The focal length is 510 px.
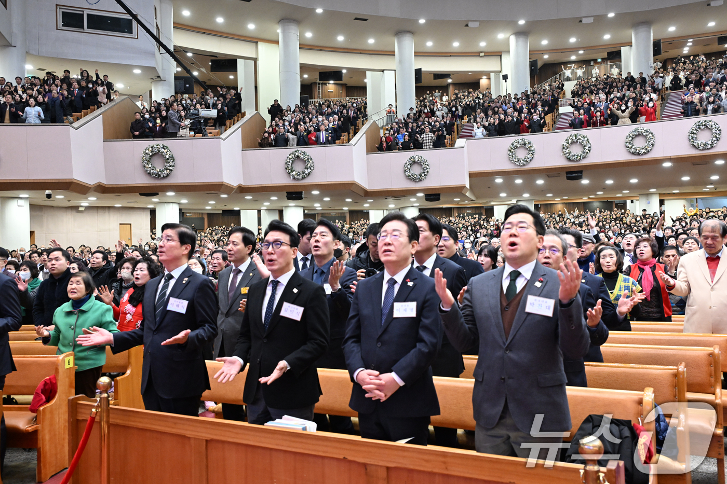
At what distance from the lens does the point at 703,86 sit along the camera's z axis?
50.6 feet

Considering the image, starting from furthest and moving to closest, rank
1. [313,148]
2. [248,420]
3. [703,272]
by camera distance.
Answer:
[313,148] > [703,272] > [248,420]

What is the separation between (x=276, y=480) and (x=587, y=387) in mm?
1818

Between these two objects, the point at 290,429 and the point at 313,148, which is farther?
the point at 313,148

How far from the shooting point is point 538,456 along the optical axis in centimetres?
193

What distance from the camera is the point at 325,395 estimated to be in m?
3.25

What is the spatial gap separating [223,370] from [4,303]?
1.74 metres

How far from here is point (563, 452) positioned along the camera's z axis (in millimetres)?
2229

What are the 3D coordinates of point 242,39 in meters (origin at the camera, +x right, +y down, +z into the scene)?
(-4.96, -8.34, 20.94)

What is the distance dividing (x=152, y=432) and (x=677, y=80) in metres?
19.4

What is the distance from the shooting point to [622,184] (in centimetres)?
1873

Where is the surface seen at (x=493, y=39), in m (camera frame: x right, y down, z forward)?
(5.64, -8.77, 22.08)

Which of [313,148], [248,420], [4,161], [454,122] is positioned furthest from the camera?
[454,122]

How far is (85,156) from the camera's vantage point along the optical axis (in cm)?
1203

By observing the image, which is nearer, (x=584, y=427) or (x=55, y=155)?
(x=584, y=427)

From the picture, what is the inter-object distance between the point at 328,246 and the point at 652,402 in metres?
2.06

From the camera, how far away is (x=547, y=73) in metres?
27.9

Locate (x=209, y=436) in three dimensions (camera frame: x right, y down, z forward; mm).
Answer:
(-663, 836, 2188)

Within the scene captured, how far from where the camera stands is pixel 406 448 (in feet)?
5.96

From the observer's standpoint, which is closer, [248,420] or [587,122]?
[248,420]

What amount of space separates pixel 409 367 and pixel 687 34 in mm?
26123

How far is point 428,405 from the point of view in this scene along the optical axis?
222cm

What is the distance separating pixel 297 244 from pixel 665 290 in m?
3.94
